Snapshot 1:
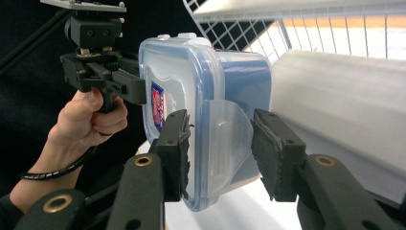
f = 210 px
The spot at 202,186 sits 97 millimetres from the camera.
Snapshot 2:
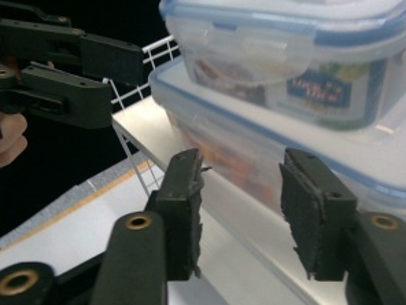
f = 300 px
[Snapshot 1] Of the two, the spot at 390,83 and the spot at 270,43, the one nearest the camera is the spot at 390,83.
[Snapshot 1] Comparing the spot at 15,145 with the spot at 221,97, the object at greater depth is the spot at 15,145.
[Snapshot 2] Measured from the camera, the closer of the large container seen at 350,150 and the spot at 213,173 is the large container seen at 350,150.
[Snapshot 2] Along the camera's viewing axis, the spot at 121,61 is 190 millimetres out.
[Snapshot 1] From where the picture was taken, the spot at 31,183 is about 308 millimetres away.
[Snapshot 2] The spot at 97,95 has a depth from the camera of 147 millimetres.
